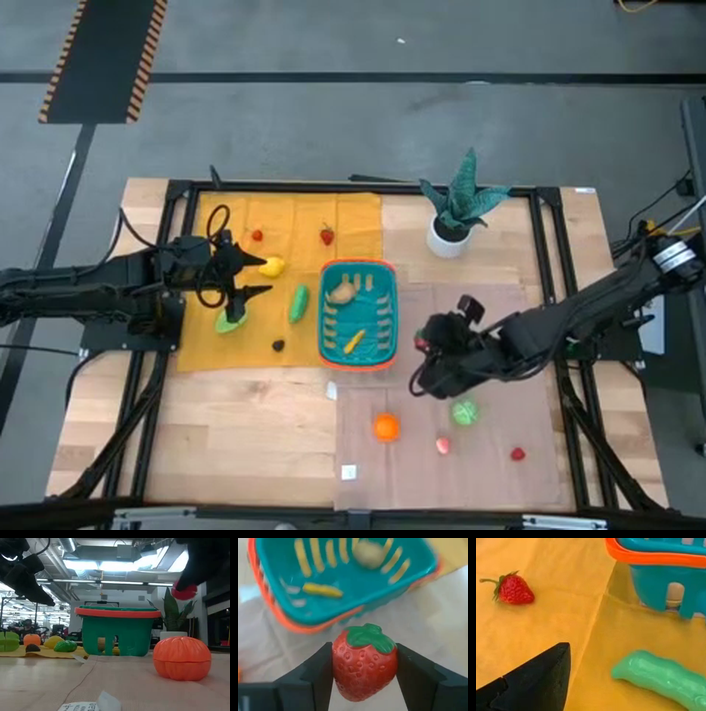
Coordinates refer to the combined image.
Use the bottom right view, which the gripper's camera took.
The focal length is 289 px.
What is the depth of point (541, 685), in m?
0.075
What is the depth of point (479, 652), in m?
0.259
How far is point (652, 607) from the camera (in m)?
0.271
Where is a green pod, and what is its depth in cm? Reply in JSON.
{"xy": [670, 679], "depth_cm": 21.4}
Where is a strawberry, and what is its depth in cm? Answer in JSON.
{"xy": [511, 589], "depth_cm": 28.2}
